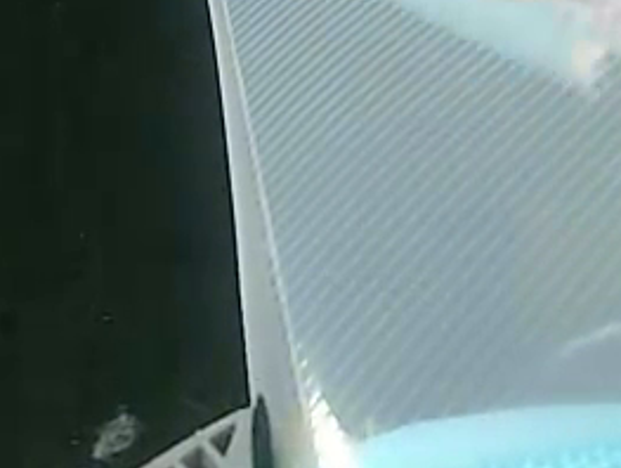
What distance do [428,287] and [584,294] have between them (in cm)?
2.5

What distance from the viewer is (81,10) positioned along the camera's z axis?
260 mm

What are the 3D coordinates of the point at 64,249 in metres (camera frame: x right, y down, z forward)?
(-0.057, 0.004, 0.252)

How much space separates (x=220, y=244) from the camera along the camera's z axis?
0.256 meters

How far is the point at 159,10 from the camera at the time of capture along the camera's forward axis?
0.862 feet

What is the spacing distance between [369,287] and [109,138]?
0.376ft

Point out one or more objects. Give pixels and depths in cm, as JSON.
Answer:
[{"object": "pouch", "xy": [591, 211], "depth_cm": 18.0}]

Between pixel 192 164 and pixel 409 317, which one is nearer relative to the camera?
pixel 409 317

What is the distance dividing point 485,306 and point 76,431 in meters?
0.124

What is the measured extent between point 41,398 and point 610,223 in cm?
13.9

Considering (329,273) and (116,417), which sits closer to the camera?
(329,273)

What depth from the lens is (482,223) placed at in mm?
175

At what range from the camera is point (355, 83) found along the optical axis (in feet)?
0.647

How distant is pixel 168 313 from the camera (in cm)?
25.2

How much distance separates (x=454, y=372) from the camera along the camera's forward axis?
0.496 feet

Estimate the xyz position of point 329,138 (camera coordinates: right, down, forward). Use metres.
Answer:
(0.003, -0.016, 0.185)

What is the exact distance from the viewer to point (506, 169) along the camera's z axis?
0.185 metres
